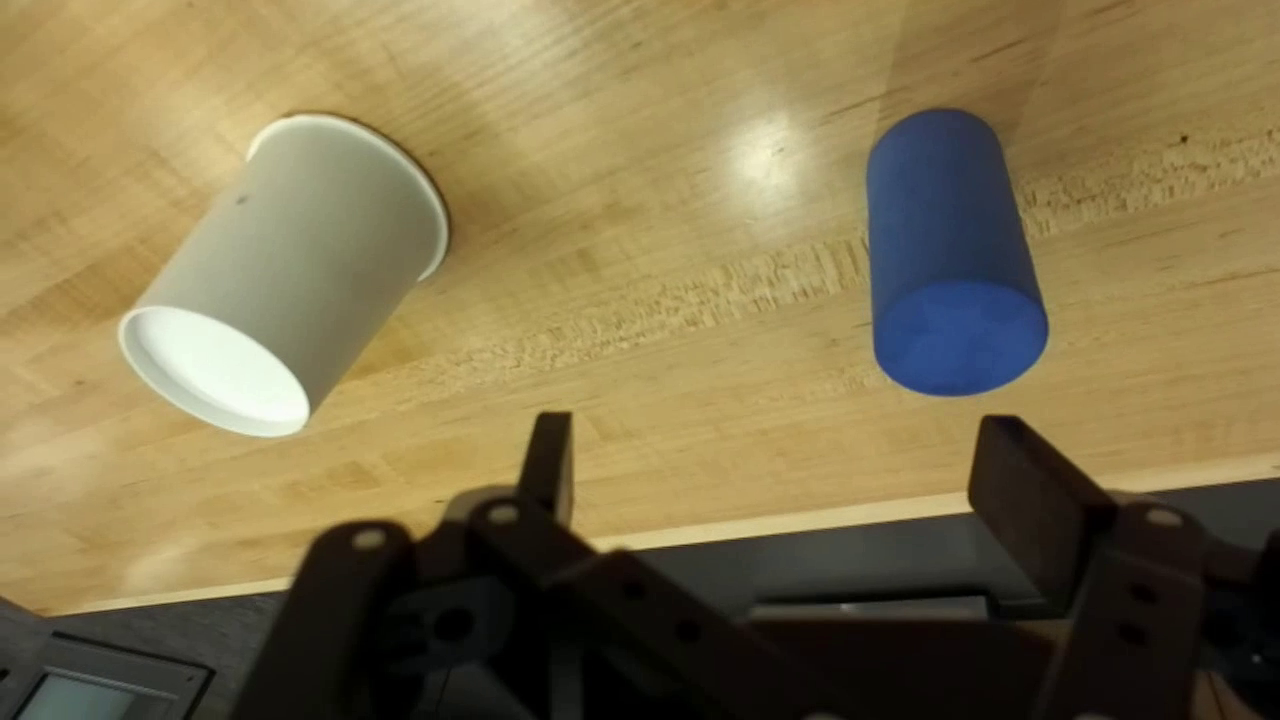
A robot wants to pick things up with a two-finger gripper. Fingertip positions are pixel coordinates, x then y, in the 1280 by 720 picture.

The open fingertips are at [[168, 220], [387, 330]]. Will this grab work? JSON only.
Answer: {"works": true}

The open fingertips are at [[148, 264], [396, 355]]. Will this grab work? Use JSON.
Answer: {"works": true}

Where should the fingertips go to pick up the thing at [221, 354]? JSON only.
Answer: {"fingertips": [[155, 215], [384, 375]]}

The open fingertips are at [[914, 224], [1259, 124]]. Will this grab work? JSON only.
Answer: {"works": false, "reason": "finger_hits_object"}

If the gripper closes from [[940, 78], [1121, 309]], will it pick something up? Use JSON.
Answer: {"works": false, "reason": "slips"}

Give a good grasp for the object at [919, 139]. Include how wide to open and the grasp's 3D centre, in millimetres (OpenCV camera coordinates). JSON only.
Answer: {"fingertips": [[829, 280], [1082, 239]], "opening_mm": 59, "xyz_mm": [77, -25, 185]}

